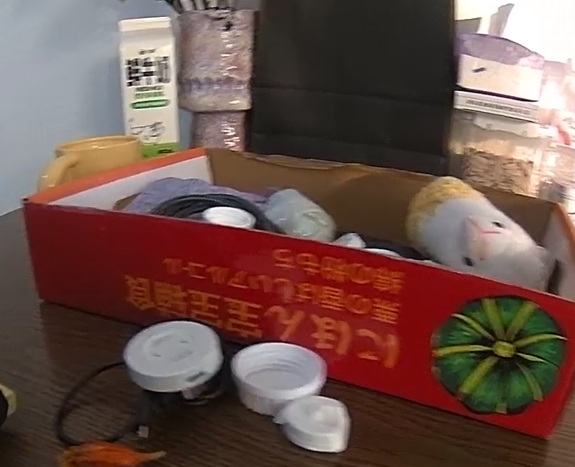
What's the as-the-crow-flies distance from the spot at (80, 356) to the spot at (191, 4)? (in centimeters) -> approx. 58.8 cm
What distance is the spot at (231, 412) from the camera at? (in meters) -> approx. 0.220 m
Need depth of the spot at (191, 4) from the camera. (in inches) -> approx. 27.2 in
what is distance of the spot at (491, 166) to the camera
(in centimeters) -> approx. 59.1 cm
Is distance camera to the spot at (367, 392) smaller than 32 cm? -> yes
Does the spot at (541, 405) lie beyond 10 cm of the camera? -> yes
